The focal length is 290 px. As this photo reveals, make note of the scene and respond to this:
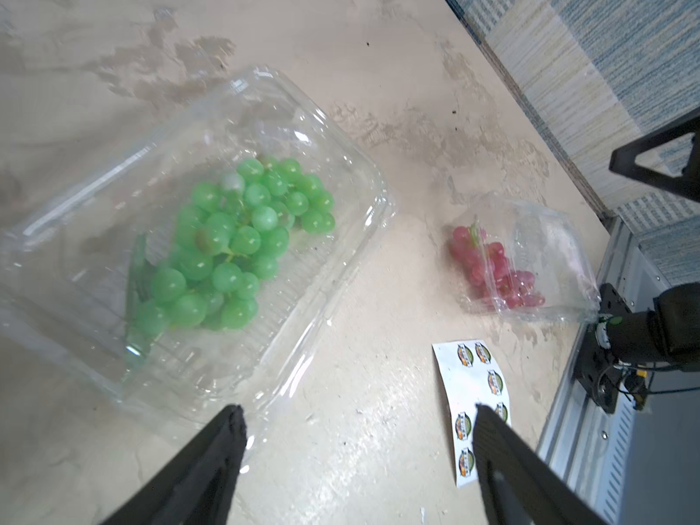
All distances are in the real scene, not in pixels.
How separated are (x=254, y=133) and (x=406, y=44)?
310 millimetres

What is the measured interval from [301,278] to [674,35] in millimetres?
662

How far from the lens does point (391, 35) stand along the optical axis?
1.405 ft

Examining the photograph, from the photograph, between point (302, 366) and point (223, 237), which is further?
point (302, 366)

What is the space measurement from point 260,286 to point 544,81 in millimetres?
671

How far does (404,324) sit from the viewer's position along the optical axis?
0.285 meters

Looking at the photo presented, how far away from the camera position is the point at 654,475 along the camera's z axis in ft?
1.242

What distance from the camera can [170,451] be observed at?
0.188m

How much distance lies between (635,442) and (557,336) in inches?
6.71

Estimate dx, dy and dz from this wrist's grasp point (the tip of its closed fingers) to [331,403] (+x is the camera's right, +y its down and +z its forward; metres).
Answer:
(-0.018, 0.056, 0.139)

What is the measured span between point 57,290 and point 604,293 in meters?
0.641

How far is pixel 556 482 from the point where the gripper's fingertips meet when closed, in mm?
53

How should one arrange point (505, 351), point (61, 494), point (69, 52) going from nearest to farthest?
point (61, 494) < point (69, 52) < point (505, 351)

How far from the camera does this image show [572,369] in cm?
37.4

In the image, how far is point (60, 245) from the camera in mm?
194

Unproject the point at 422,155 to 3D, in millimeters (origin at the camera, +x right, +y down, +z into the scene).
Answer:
(94, -131, 376)

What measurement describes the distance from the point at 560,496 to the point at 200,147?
291mm

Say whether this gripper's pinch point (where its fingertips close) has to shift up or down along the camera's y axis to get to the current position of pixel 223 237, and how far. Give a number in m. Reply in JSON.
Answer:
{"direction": "up", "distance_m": 0.063}

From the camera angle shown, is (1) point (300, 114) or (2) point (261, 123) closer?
(2) point (261, 123)

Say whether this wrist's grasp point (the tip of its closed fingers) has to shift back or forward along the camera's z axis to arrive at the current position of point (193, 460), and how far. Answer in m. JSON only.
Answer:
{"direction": "back", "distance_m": 0.022}

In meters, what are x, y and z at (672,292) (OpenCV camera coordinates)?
(0.396, 0.035, 0.347)

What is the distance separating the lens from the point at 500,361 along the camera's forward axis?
325 mm

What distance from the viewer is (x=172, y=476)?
0.070 metres

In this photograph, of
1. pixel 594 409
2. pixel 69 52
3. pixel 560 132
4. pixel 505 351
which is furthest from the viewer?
pixel 560 132

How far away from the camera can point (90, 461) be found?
0.173 meters

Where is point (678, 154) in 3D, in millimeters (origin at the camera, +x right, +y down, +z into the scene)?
(569, -175, 482)

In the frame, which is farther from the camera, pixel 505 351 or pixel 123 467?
pixel 505 351
